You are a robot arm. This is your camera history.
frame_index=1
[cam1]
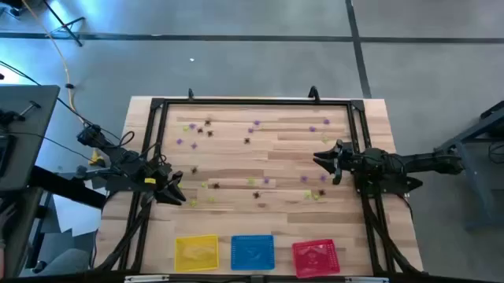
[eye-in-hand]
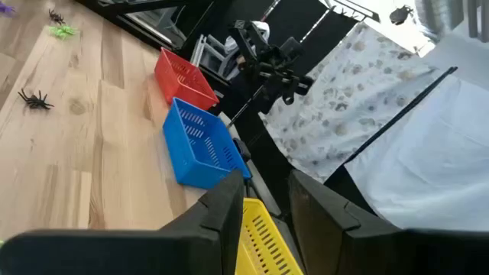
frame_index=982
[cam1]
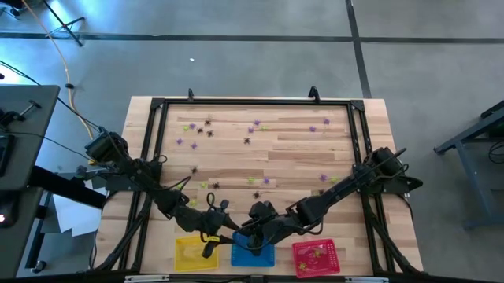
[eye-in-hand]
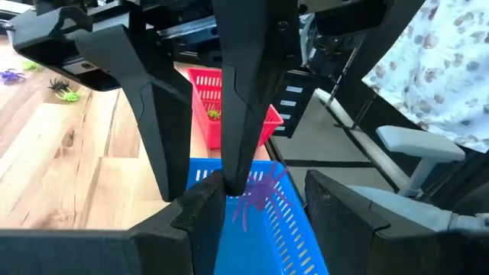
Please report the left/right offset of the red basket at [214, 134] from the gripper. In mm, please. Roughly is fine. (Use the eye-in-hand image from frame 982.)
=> Around 54 mm left.
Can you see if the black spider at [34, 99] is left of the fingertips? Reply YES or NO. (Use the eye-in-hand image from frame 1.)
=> YES
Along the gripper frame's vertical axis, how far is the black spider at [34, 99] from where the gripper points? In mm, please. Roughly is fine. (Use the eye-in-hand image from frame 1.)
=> Target offset 1 mm up.
